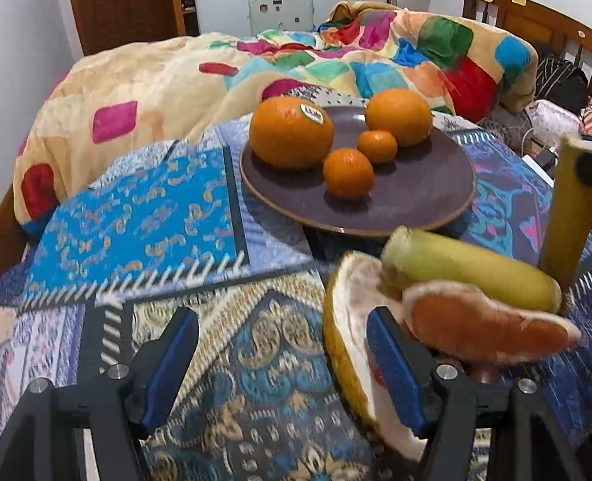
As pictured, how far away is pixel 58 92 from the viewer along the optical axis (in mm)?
450

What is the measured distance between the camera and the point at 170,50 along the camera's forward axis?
67.1cm

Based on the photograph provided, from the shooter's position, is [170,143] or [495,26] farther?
[495,26]

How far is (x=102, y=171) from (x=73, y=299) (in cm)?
33.7

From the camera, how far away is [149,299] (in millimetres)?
169

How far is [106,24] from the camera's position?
5.144ft

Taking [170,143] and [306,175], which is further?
[170,143]

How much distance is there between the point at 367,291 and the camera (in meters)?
0.148

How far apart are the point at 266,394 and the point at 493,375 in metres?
0.116

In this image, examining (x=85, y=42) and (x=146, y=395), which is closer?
(x=146, y=395)

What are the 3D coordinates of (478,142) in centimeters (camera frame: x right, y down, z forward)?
(21.0, -11.0, 28.4)

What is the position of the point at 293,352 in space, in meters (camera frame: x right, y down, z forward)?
(-0.001, 0.057, 0.146)

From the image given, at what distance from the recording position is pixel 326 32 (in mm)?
903

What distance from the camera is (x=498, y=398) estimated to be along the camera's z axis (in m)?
0.061

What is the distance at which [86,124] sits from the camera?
0.422 meters

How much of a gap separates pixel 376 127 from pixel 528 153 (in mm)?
690

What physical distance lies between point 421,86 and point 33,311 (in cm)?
68.0

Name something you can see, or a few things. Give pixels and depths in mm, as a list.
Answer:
- patterned cloth [137, 223]: 215 mm
- brown plate [419, 194]: 217 mm
